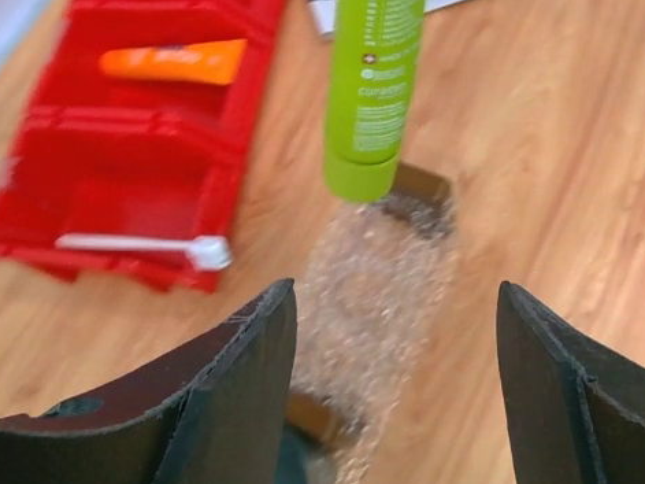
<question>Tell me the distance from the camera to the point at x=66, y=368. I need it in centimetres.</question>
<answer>52.2</answer>
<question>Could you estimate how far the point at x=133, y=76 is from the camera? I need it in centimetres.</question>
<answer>57.6</answer>
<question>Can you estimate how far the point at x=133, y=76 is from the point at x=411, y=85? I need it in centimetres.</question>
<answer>44.3</answer>
